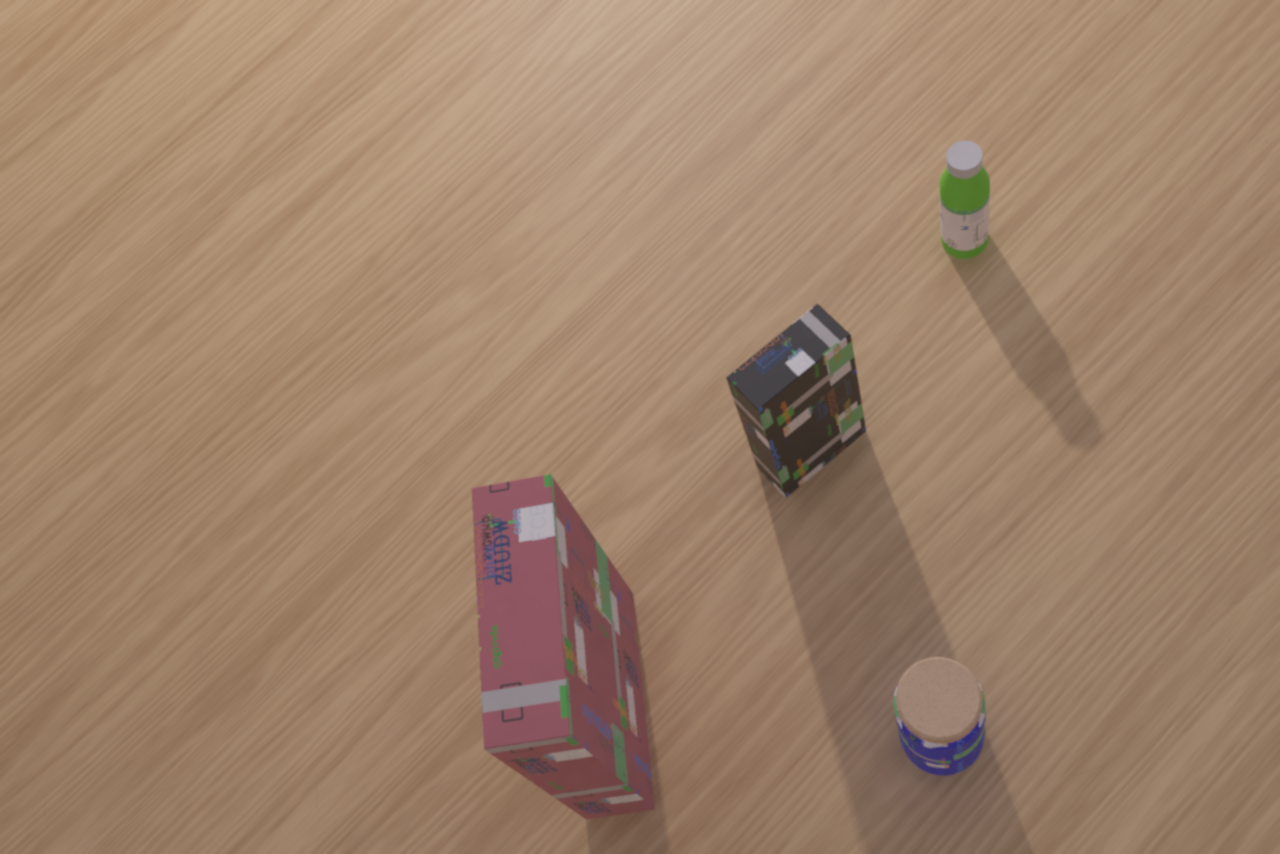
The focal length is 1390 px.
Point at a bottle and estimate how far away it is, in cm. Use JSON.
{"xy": [964, 201], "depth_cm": 121.5}
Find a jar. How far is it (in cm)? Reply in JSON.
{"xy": [940, 716], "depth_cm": 100.5}
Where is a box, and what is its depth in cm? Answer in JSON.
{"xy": [558, 652], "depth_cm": 92.7}
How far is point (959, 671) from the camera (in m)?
1.01
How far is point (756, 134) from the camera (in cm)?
140.8
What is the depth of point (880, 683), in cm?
114.8
